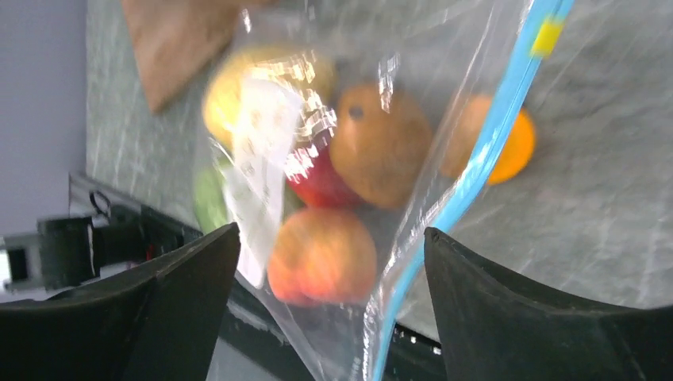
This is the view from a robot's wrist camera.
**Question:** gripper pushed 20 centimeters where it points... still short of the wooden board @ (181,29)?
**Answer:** yes

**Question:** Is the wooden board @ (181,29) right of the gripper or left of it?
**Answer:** The answer is left.

